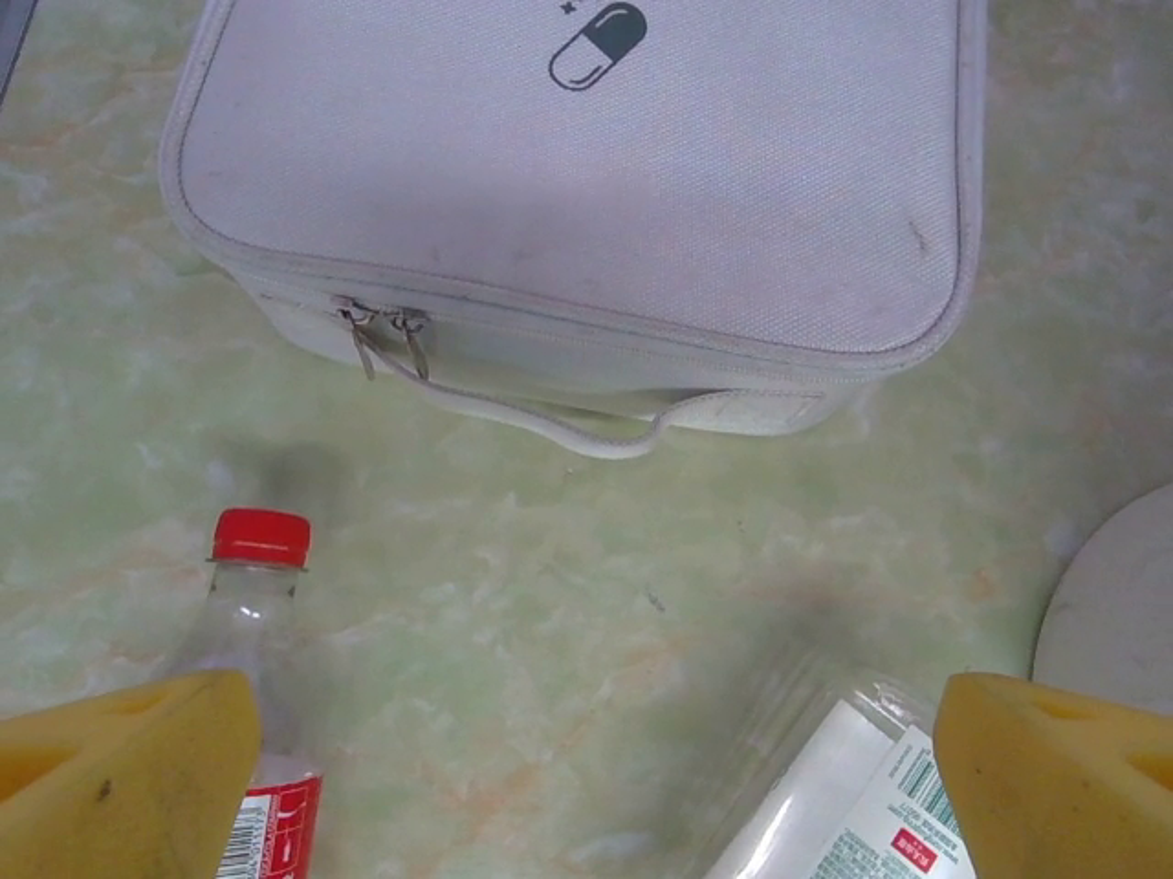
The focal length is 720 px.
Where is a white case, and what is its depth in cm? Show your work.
Position in the image: (669, 211)
Opposite edges: (180, 228), (979, 228)
Span in the image = 979 - 180 = 799 px
Physical span ~ 24.3 cm
Depth = focal length * physical span / span in the image = 720 * 24.3 / 799 = 21.9 cm
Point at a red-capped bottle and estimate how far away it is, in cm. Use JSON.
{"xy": [246, 627], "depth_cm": 26.6}
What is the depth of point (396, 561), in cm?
27.8
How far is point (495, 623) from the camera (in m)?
0.274
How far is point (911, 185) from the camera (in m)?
0.225
